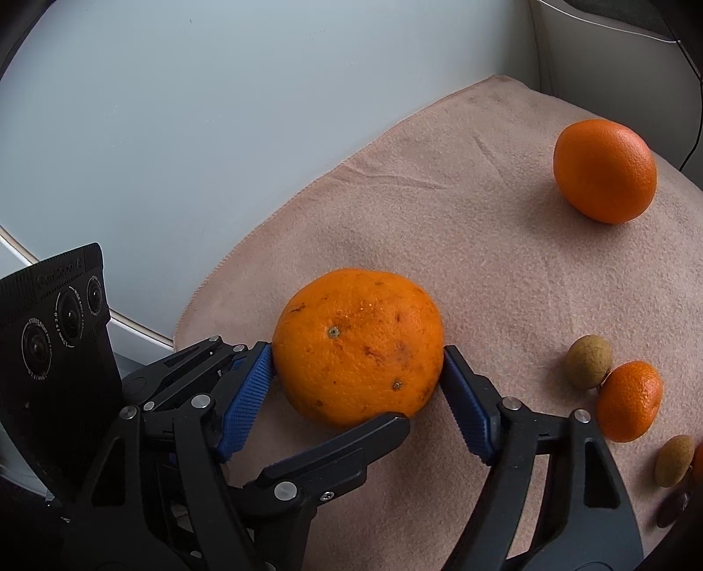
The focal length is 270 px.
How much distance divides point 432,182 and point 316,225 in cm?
9.2

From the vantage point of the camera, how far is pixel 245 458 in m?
0.129

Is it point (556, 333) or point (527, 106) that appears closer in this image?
point (556, 333)

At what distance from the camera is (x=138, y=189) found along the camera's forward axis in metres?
0.137

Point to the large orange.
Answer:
[358,347]

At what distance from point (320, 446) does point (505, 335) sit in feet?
0.315

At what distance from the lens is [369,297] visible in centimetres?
9.7

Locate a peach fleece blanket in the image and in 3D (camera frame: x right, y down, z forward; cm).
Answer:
(505, 246), at (8.6, -1.8, 13.4)

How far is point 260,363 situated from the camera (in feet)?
0.324

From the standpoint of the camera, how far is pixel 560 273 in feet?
0.373

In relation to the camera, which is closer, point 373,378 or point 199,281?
point 373,378

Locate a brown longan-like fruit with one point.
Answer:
(589,356)

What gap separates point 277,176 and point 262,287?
86 millimetres

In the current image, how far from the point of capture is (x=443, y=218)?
0.160 meters

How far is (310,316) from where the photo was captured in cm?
9.9

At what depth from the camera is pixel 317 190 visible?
0.214 meters

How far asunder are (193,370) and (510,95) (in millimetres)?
347

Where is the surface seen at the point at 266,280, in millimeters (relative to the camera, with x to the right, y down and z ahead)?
(-63, 2, 190)

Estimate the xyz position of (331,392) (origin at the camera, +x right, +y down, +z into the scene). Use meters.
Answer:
(-0.007, 0.039, 0.086)

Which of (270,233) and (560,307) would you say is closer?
(560,307)
